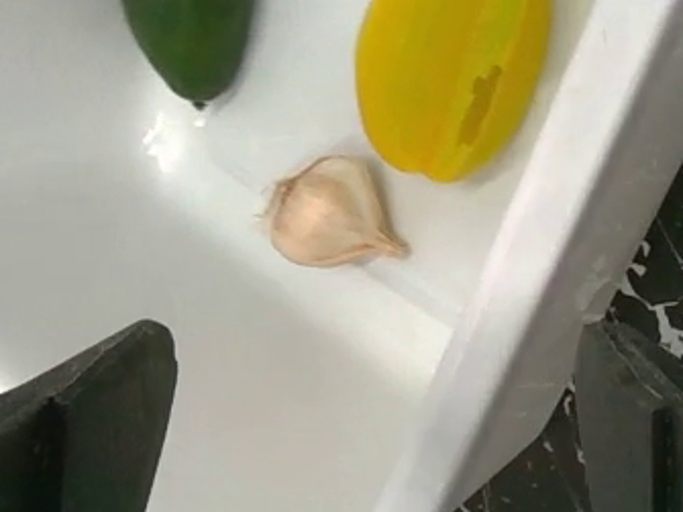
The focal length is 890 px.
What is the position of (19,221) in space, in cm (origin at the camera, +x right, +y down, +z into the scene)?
(-13.8, -1.5, 39.4)

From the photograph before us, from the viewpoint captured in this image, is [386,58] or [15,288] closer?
[386,58]

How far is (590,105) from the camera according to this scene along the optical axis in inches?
6.33

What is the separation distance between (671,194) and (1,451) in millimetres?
256

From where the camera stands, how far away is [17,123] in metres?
0.413

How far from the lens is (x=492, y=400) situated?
185 millimetres

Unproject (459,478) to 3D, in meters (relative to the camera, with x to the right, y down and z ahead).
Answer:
(0.027, 0.049, 0.196)

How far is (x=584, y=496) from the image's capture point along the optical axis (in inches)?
13.13

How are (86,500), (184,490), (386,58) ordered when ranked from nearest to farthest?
1. (86,500)
2. (184,490)
3. (386,58)

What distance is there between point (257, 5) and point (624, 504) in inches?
13.02

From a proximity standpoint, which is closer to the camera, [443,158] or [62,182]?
[443,158]

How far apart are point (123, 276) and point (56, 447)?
11.20 inches

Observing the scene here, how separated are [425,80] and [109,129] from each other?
197 mm

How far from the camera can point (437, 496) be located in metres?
0.196

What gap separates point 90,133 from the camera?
0.434 metres

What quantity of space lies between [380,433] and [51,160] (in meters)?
0.207

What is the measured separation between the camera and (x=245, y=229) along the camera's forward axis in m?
0.421

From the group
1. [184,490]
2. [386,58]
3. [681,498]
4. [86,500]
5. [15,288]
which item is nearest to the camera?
[681,498]

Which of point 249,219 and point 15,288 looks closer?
point 15,288

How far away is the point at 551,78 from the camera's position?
1.041 feet

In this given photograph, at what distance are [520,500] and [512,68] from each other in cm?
17.2

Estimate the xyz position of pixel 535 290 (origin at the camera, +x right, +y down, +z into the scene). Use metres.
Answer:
(0.039, 0.007, 0.173)

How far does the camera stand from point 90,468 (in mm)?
115
